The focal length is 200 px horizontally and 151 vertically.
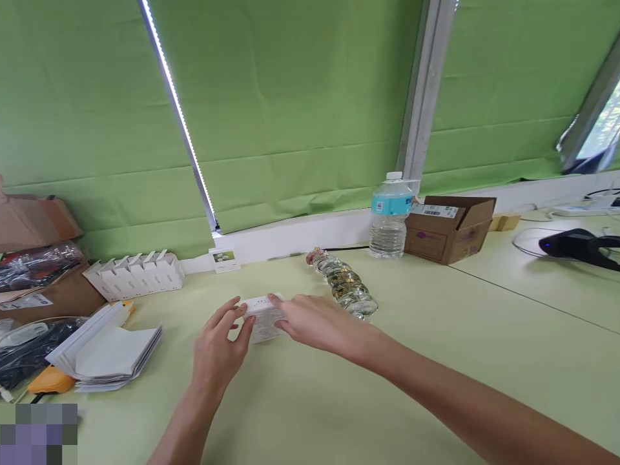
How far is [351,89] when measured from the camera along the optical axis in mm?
593

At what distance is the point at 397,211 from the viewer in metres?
0.58

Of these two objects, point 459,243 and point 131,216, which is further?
point 459,243

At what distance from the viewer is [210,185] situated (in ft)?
1.66

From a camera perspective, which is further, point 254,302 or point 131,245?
point 131,245

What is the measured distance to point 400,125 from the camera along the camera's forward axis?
0.73 metres

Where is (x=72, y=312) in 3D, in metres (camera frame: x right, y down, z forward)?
(-0.581, 0.269, 0.373)

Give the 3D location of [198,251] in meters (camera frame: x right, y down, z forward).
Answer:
(-0.330, 0.076, 0.541)

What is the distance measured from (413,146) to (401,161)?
0.06 metres

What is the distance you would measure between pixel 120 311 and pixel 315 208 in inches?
26.42

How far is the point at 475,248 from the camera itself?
2.279 ft

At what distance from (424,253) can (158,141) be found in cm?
80.2

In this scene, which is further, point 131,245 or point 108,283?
point 131,245

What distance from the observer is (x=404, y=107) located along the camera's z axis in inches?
27.49

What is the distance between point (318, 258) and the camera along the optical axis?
0.59 metres

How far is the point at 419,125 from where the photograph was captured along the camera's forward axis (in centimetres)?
71.0

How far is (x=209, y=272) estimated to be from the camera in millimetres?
580

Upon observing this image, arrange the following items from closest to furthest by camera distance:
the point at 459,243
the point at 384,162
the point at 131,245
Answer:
1. the point at 131,245
2. the point at 459,243
3. the point at 384,162

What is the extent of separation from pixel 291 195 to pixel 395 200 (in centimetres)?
28.6

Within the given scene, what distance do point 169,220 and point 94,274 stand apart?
0.865 feet

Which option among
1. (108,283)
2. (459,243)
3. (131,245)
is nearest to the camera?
(108,283)

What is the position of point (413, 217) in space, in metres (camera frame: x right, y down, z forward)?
(0.271, -0.057, 0.658)

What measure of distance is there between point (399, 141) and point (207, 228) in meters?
0.73
